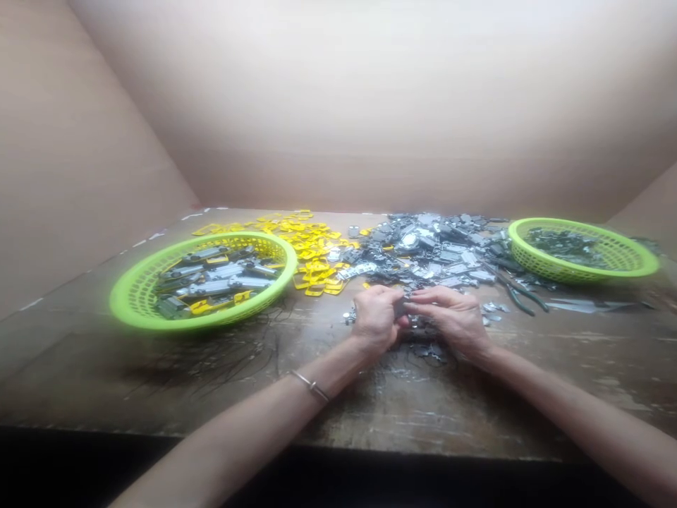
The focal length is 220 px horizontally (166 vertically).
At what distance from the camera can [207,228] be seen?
0.618 m

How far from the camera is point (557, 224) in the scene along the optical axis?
42.0 cm

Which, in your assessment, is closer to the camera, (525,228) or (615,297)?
(615,297)

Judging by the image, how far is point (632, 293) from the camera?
1.057 ft

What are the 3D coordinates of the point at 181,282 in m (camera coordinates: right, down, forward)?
(-0.222, 0.054, 0.363)

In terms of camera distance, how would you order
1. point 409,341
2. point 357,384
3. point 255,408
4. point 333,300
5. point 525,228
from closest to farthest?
point 255,408 → point 357,384 → point 409,341 → point 333,300 → point 525,228

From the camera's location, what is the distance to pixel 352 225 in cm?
58.6

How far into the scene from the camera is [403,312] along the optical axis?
0.954ft

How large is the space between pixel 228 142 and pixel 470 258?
0.671 metres

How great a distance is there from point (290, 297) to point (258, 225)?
319 mm

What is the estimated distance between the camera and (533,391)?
0.613 feet

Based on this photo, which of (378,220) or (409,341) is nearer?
(409,341)

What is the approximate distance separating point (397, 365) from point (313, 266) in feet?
0.850

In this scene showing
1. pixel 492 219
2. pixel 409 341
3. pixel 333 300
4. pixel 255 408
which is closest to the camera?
pixel 255 408

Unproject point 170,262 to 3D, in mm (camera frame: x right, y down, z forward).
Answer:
(-261, 17, 402)

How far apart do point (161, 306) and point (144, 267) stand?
8.7 cm

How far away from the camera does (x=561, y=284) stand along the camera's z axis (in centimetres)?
34.9

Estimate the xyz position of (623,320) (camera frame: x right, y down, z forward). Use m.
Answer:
(0.448, 0.139, 0.281)

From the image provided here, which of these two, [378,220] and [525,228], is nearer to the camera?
[525,228]

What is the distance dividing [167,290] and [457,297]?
0.400 m

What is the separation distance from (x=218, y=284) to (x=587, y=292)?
617 mm

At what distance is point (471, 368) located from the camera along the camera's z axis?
10.04 inches

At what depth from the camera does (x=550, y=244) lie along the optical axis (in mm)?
406
